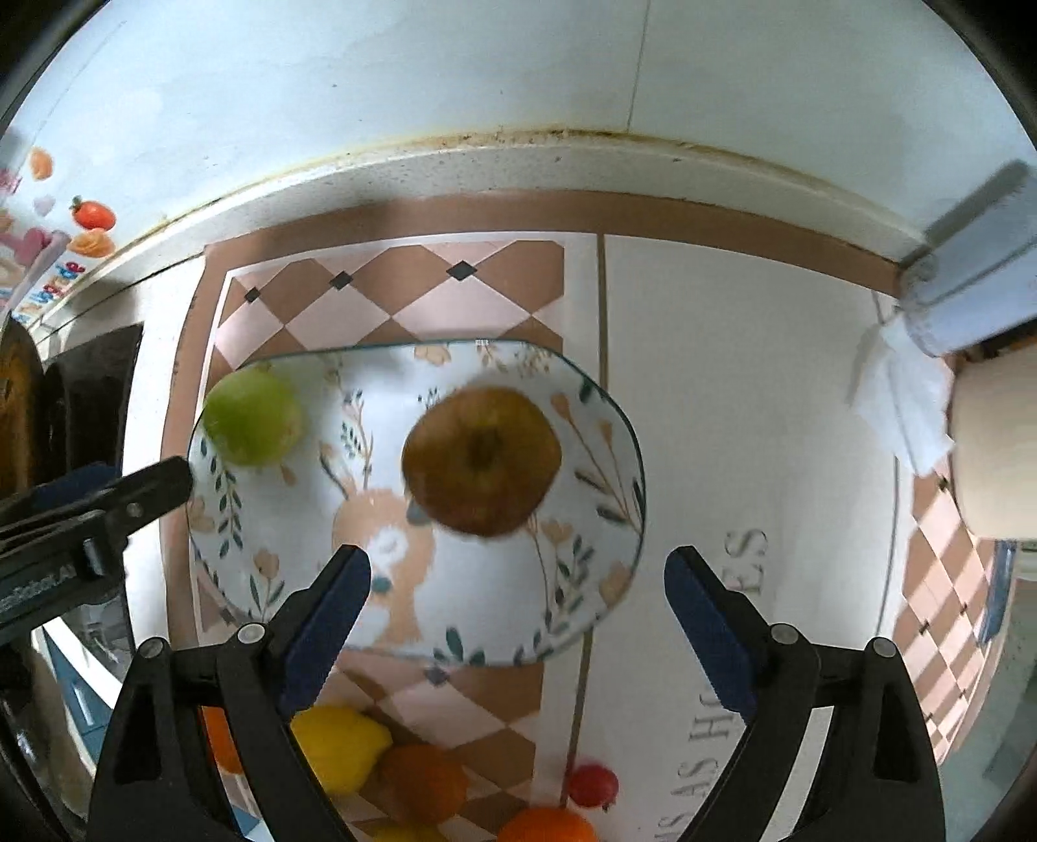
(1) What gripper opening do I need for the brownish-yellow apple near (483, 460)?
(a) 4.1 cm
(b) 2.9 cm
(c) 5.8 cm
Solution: c
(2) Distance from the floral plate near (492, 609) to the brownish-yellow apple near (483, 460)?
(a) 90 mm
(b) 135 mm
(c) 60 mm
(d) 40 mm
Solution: a
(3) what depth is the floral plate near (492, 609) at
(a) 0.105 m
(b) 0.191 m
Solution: b
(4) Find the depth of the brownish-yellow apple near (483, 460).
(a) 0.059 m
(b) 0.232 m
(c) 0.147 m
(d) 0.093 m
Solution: c
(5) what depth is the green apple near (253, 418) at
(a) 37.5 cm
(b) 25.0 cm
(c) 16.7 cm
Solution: c
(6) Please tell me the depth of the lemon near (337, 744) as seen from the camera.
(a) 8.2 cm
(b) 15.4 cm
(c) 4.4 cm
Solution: b
